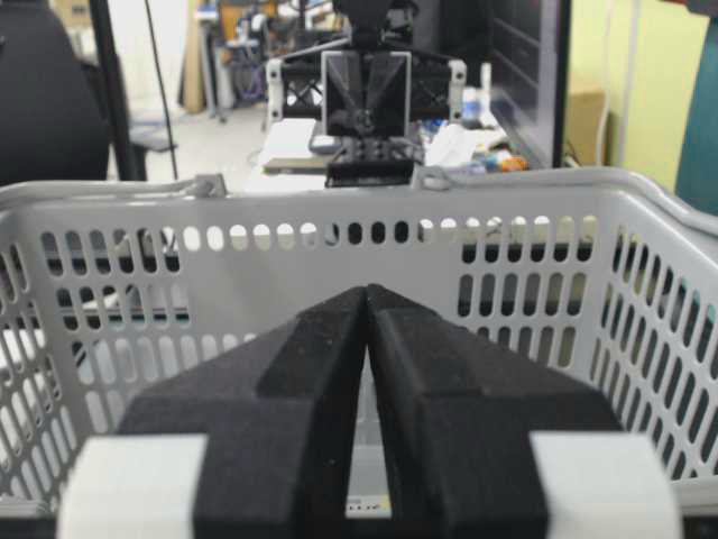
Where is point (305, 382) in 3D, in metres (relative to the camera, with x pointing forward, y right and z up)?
(0.092, -0.006, -0.013)

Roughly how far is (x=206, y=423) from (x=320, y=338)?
0.034 meters

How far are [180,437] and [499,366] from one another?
0.138 feet

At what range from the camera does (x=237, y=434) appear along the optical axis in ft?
0.262

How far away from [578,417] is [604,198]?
32.4 centimetres

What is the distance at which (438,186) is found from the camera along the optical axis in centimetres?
36.8

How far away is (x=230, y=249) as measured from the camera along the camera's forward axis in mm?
369

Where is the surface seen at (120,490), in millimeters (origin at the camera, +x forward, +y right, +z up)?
(69, -22, -20)

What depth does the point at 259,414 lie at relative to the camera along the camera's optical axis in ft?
0.270

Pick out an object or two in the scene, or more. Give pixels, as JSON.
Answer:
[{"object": "basket", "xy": [338, 202]}]

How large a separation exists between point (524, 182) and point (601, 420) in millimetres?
307

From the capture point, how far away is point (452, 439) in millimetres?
79

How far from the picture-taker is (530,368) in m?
0.096

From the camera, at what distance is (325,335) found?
0.372 ft

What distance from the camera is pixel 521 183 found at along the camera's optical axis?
1.227 ft
